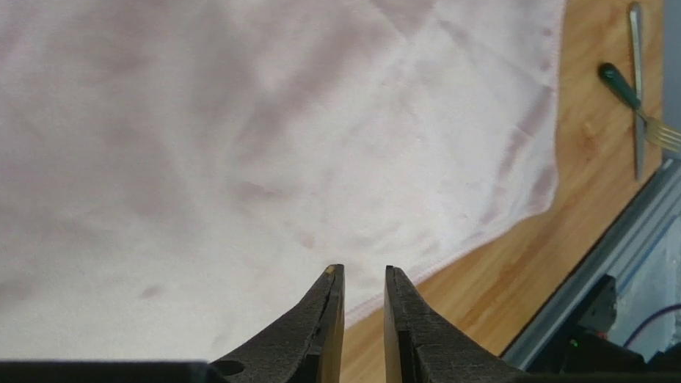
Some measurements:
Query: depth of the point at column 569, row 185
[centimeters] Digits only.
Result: 40.8
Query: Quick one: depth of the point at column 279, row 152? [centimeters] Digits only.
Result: 22.9
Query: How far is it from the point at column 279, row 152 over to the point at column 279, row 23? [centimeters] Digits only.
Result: 5.8
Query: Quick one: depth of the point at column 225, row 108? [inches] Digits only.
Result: 8.2
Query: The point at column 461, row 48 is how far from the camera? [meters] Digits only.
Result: 0.291
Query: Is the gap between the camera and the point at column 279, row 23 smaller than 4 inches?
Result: nope
